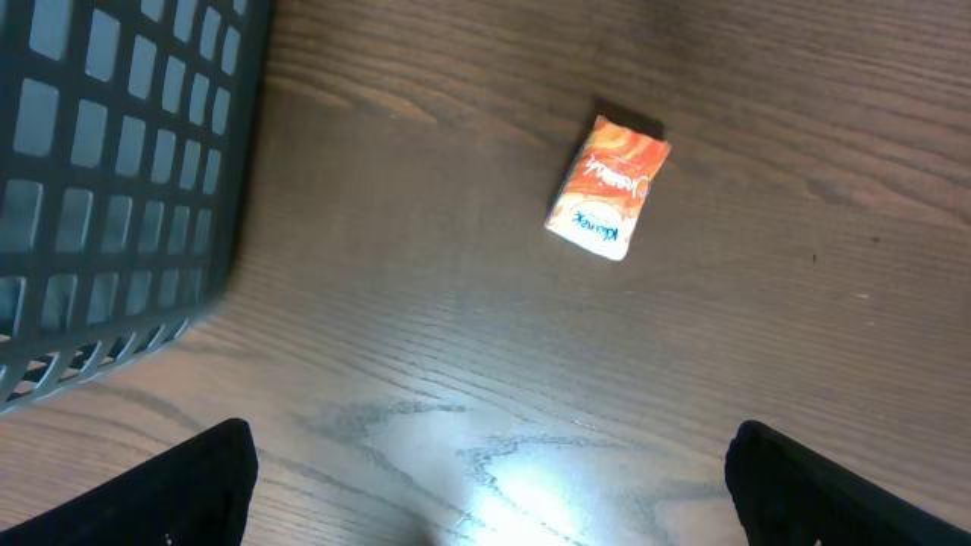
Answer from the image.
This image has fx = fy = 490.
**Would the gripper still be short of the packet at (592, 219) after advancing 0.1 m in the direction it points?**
Yes.

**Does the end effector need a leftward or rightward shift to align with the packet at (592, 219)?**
Right.

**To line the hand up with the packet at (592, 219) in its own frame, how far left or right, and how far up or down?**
0.061 m to the right, then 0.027 m down.

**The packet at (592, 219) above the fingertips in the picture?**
Yes.

